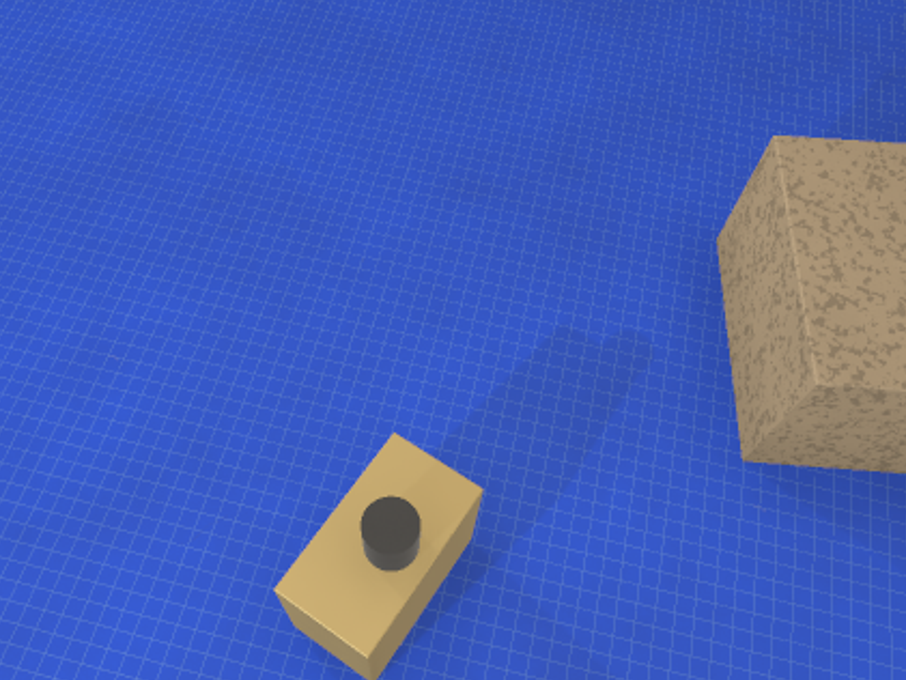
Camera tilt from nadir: 31°
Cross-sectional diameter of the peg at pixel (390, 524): 2.1 cm
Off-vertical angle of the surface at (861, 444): 0°
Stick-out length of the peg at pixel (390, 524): 2.2 cm
